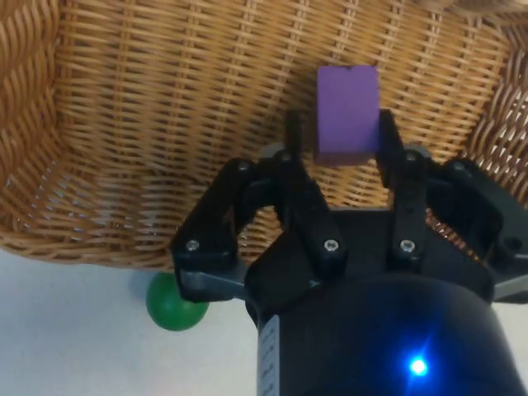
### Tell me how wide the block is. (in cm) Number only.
2.7

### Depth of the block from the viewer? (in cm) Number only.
22.4

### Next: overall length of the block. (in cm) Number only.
4.5

